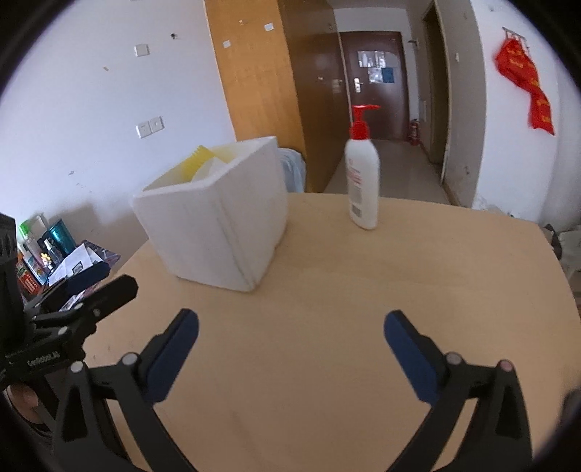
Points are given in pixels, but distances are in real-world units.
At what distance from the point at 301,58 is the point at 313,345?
1834mm

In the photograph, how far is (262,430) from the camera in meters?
0.156

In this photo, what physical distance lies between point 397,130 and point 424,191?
2.002 metres

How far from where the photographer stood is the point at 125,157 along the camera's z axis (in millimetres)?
841

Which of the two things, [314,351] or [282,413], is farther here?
[314,351]

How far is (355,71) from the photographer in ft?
8.761

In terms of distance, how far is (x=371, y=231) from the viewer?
35.4 cm

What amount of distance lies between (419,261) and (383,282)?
0.071 metres

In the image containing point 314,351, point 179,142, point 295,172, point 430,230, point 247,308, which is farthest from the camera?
point 295,172

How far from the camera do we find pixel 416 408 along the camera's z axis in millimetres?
143

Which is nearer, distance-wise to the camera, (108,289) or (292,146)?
(108,289)

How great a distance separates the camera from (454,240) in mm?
296

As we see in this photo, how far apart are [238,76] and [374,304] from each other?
1.745m

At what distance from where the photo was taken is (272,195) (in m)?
0.325

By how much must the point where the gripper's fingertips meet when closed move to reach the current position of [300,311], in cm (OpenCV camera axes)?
(1.0, 4.0, 13.1)

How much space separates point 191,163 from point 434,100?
2801 mm

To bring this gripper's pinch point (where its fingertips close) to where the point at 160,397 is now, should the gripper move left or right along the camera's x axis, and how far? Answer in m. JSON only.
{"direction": "left", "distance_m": 0.051}

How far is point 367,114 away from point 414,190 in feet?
6.917

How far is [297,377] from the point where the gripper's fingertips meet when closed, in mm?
116

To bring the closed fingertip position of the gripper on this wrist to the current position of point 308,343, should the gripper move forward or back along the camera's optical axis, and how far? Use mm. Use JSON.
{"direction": "forward", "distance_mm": 96}

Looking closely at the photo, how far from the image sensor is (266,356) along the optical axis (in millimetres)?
221

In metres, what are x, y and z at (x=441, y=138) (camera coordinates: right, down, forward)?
(1.821, -1.323, 2.000)

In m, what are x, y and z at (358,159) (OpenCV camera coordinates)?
(0.096, -0.125, 0.291)

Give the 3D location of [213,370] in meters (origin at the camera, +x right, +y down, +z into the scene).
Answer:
(-0.087, 0.138, 0.213)

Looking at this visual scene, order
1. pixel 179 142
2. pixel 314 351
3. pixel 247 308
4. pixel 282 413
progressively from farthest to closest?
pixel 179 142, pixel 247 308, pixel 314 351, pixel 282 413

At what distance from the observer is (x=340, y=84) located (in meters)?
2.456

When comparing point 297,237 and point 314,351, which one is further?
point 297,237
